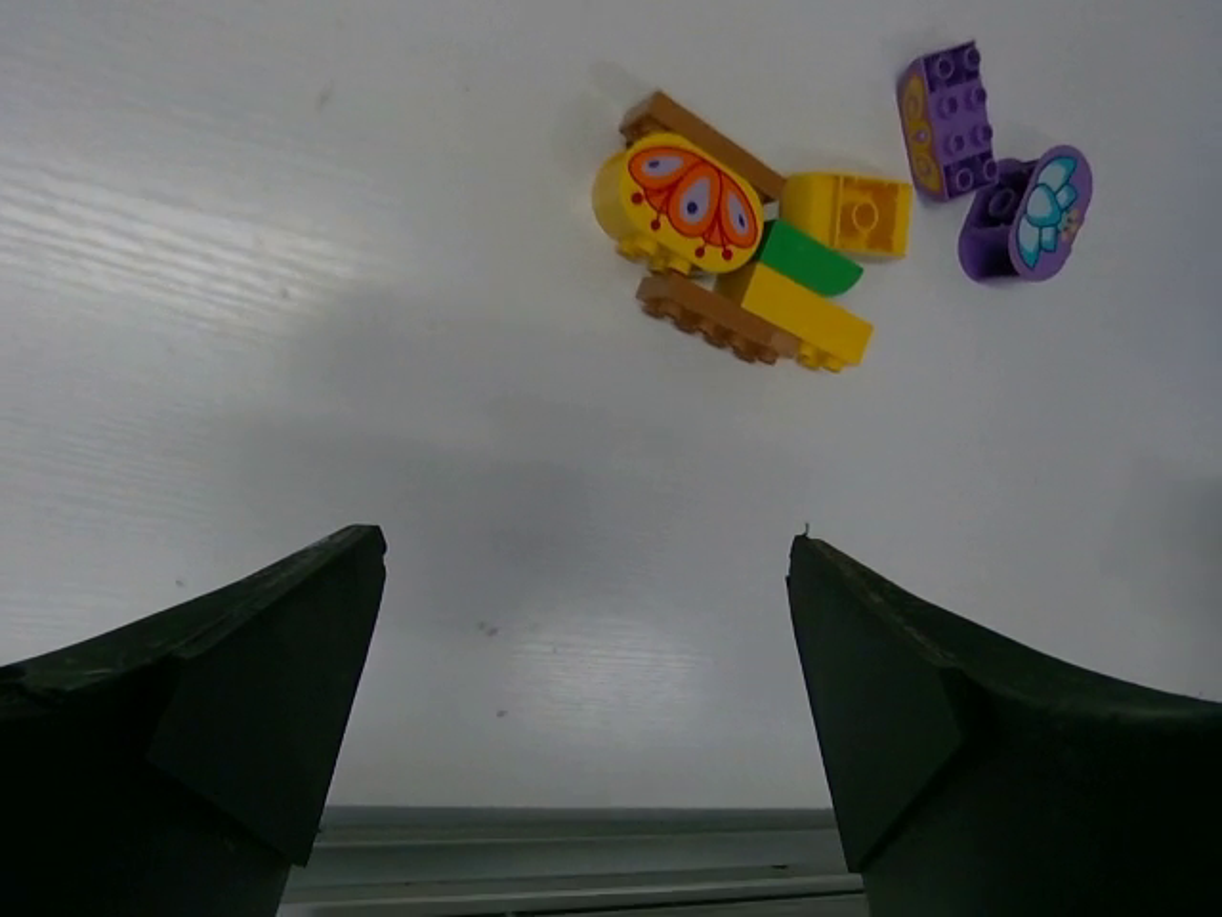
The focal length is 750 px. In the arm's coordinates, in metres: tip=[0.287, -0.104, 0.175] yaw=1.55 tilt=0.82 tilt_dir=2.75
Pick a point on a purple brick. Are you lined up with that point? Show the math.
Purple brick: at (944, 100)
Where the gripper would land if lowered straight down: (450, 455)
Gap right in the image ≈ 0.209 m
Gap up in the image ≈ 0.151 m
Image right, in the arm's axes = (cos(yaw), sin(yaw)) = (cos(1.55), sin(1.55)) = (0.021, 1.000)
Image up, in the arm's axes = (-sin(yaw), cos(yaw)) = (-1.000, 0.021)
Move = gap right × image right + gap up × image up = 0.209 × (0.021, 1.000) + 0.151 × (-1.000, 0.021) = (-0.147, 0.212) m
New position = tip + move = (0.287, -0.104) + (-0.147, 0.212) = (0.140, 0.108) m
Length of the move = √((-0.147)² + 0.212²) = 0.258 m
Lined up (within 0.02 m)? 0.258 ≥ 0.02, so no
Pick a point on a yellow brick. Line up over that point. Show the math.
Yellow brick: at (833, 335)
Where the gripper would land if lowered straight down: (450, 455)
Gap right in the image ≈ 0.154 m
Gap up in the image ≈ 0.049 m
Image right, in the arm's axes = (cos(yaw), sin(yaw)) = (cos(1.55), sin(1.55)) = (0.021, 1.000)
Image up, in the arm's axes = (-sin(yaw), cos(yaw)) = (-1.000, 0.021)
Move = gap right × image right + gap up × image up = 0.154 × (0.021, 1.000) + 0.049 × (-1.000, 0.021) = (-0.046, 0.155) m
New position = tip + move = (0.287, -0.104) + (-0.046, 0.155) = (0.241, 0.051) m
Length of the move = √((-0.046)² + 0.155²) = 0.162 m
Lined up to begin with (within 0.02 m)? 0.162 ≥ 0.02, so no
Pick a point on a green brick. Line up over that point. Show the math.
Green brick: at (787, 249)
Where the gripper would land if lowered straight down: (450, 455)
Gap right in the image ≈ 0.129 m
Gap up in the image ≈ 0.083 m
Image right, in the arm's axes = (cos(yaw), sin(yaw)) = (cos(1.55), sin(1.55)) = (0.021, 1.000)
Image up, in the arm's axes = (-sin(yaw), cos(yaw)) = (-1.000, 0.021)
Move = gap right × image right + gap up × image up = 0.129 × (0.021, 1.000) + 0.083 × (-1.000, 0.021) = (-0.080, 0.131) m
New position = tip + move = (0.287, -0.104) + (-0.080, 0.131) = (0.207, 0.027) m
Length of the move = √((-0.080)² + 0.131²) = 0.153 m
Lined up to begin with (within 0.02 m)? 0.153 ≥ 0.02, so no
